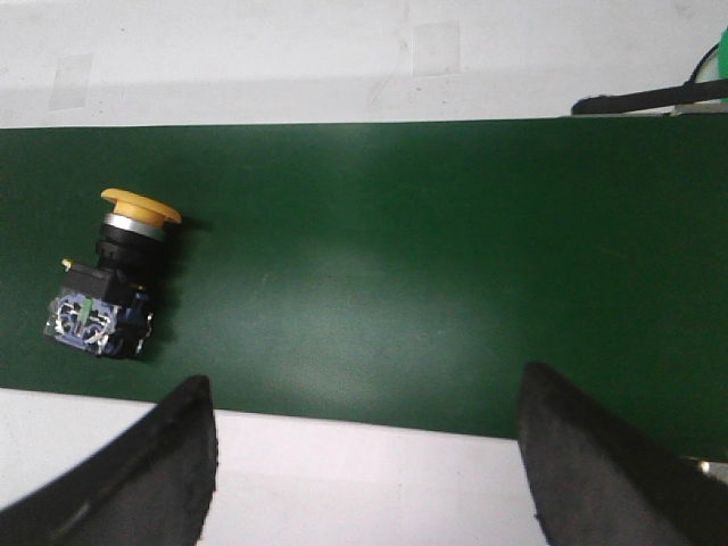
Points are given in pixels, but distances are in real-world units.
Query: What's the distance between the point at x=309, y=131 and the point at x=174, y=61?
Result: It's about 7.4 inches.
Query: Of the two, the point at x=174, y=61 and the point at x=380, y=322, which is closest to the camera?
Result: That would be the point at x=380, y=322.
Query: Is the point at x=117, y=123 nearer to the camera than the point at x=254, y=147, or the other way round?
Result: The closer one is the point at x=254, y=147.
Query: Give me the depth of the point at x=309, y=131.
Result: About 11.9 inches.
